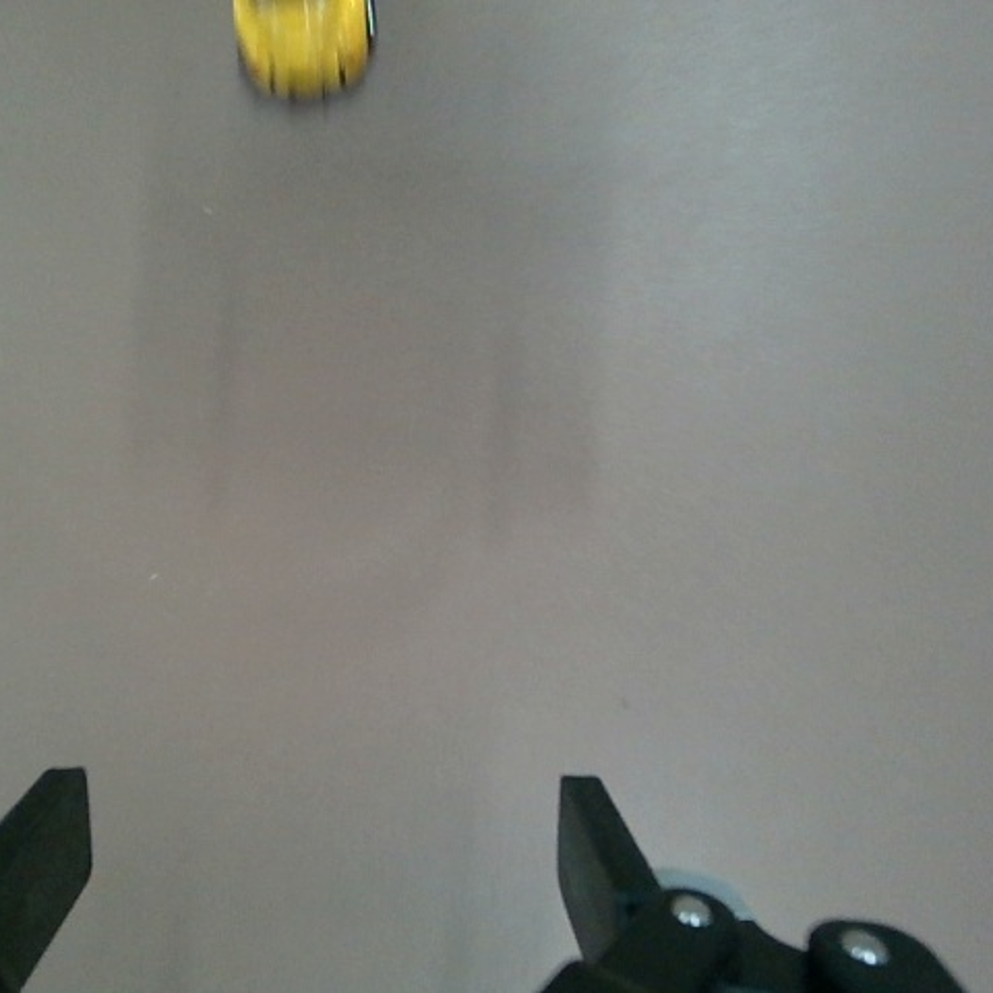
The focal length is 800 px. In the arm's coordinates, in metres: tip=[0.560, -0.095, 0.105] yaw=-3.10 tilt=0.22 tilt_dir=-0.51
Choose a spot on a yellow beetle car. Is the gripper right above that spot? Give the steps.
Yellow beetle car: at (303, 46)
Spot straight below the gripper: (412, 673)
Offset right in the image ≈ -0.032 m
Offset up in the image ≈ 0.213 m
Image right, in the arm's axes = (cos(yaw), sin(yaw)) = (cos(-3.10), sin(-3.10)) = (-0.999, -0.042)
Image up, in the arm's axes = (-sin(yaw), cos(yaw)) = (0.042, -0.999)
Move = offset right * image right + offset up * image up = -0.032 * (-0.999, -0.042) + 0.213 * (0.042, -0.999) = (0.041, -0.211) m
Target = tip + move = (0.560, -0.095) + (0.041, -0.211) = (0.601, -0.306) m
Length of the move = sqrt(0.041^2 + (-0.211)^2) = 0.215 m
Lined up (within 0.02 m)? 0.215 >= 0.02, so no
